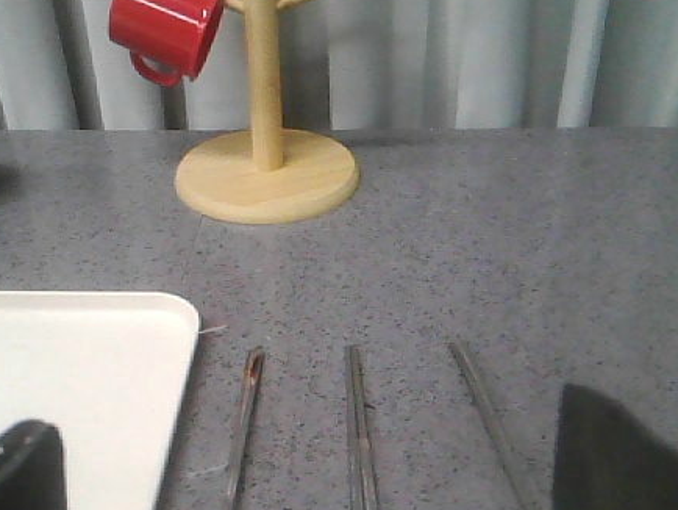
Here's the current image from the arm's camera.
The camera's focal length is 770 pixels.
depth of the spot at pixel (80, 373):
0.431 m
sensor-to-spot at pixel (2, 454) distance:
0.098 m
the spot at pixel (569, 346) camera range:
0.457 m
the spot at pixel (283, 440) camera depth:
0.394 m
